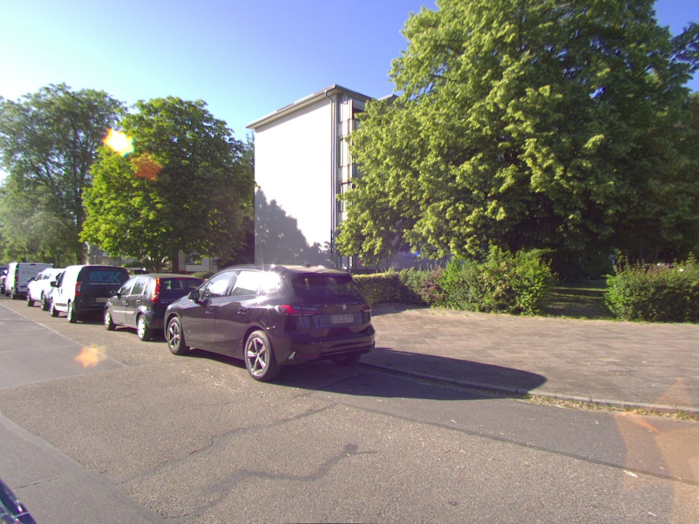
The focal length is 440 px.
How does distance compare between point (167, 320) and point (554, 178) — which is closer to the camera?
point (167, 320)

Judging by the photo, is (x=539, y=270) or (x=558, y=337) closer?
(x=558, y=337)

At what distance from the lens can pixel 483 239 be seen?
1420 cm

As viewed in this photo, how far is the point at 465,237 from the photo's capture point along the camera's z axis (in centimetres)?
1447

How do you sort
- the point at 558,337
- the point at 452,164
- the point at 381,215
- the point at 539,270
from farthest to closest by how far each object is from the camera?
the point at 381,215, the point at 452,164, the point at 539,270, the point at 558,337

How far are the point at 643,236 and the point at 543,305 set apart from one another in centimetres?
862

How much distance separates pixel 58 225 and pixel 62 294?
3388 cm

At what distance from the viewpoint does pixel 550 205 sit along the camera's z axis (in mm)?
14668

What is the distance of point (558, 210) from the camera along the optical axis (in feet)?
45.3

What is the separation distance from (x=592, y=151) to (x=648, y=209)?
2544 millimetres

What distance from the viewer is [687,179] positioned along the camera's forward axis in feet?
46.8

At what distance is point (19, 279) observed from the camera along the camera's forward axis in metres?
22.0

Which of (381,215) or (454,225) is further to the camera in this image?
(381,215)

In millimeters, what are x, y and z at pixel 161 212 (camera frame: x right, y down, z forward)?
(-9073, -2322, 20607)

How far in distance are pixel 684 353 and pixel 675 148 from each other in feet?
29.7

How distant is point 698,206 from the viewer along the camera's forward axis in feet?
43.8

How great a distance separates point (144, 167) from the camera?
21.9 meters

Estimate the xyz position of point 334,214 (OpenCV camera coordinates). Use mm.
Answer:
(-908, -2830, 26529)

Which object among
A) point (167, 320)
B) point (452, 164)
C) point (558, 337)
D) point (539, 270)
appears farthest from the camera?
point (452, 164)

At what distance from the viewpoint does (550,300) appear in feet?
41.9

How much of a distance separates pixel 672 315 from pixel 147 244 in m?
21.5

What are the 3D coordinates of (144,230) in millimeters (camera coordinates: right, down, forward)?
(-10327, -1540, 21523)

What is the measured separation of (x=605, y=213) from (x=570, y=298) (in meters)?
3.59
